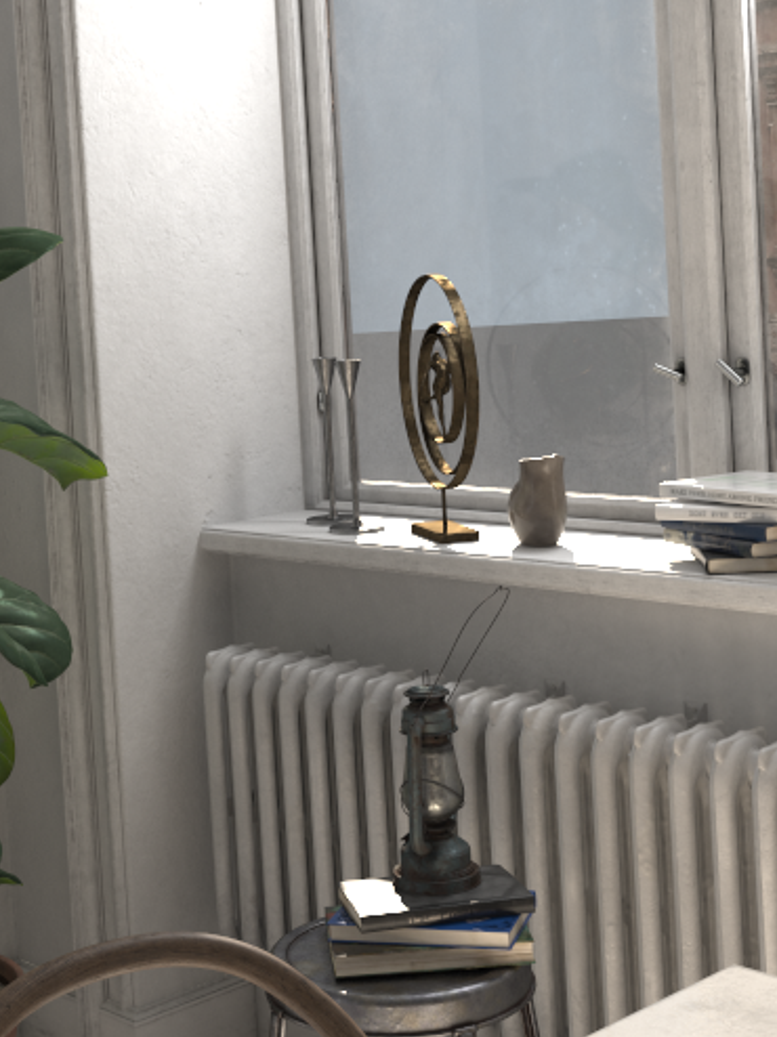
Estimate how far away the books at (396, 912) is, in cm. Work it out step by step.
Opposite edges: (341, 908), (528, 888)
Actual size ≈ 23.8 cm
Apparent size = √((528 − 341)² + (908 − 888)²) = 188 px
Focal length ≈ 1860 px
Distance from the camera = focal length × actual size / apparent size = 1860 × 23.8 / 188 = 235.5 cm
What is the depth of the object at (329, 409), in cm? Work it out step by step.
Opposite edges: (336, 357), (335, 531)
Actual size ≈ 30.6 cm
Apparent size = √((336 − 335)² + (531 − 357)²) = 174 px
Distance from the camera = focal length × actual size / apparent size = 1860 × 30.6 / 174 = 327.1 cm
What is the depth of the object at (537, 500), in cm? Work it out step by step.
Opposite edges: (533, 457), (541, 547)
Actual size ≈ 14.0 cm
Apparent size = √((541 − 533)² + (547 − 457)²) = 90 px
Distance from the camera = focal length × actual size / apparent size = 1860 × 14.0 / 90 = 289.3 cm
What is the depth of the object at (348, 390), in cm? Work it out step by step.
Opposite edges: (349, 358), (349, 532)
Actual size ≈ 29.3 cm
Apparent size = 532 − 358 = 174 px
Distance from the camera = focal length × actual size / apparent size = 1860 × 29.3 / 174 = 313.2 cm
